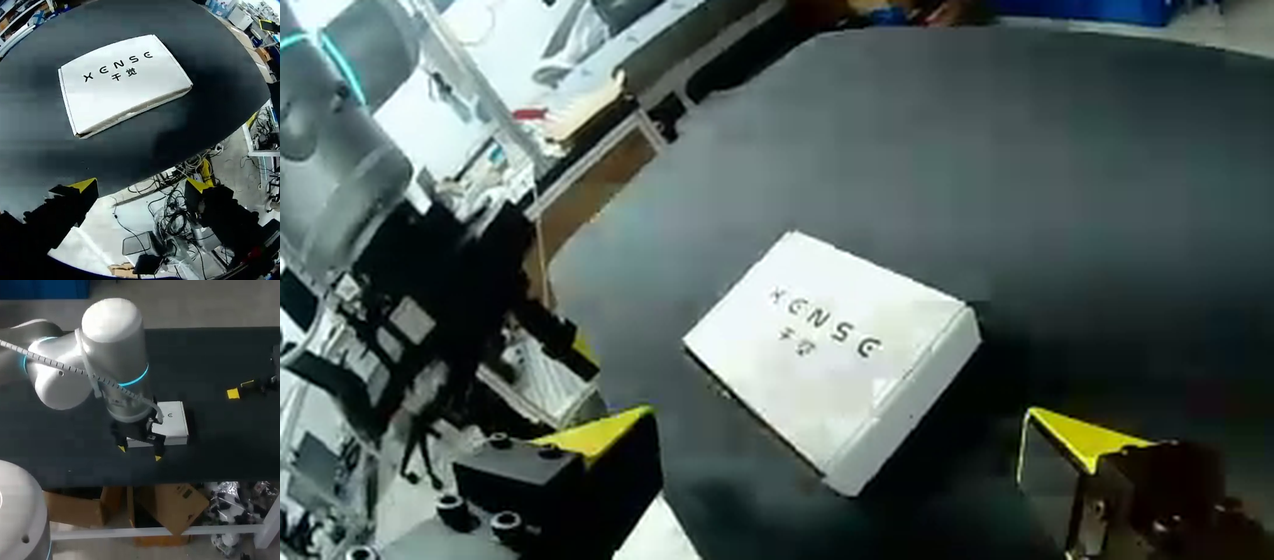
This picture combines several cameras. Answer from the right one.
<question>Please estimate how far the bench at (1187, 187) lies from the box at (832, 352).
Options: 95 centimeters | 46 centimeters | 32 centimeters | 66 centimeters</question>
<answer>32 centimeters</answer>
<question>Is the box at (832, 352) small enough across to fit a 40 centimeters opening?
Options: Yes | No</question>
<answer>Yes</answer>
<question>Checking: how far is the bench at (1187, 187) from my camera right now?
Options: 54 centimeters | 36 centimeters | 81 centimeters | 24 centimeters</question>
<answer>36 centimeters</answer>
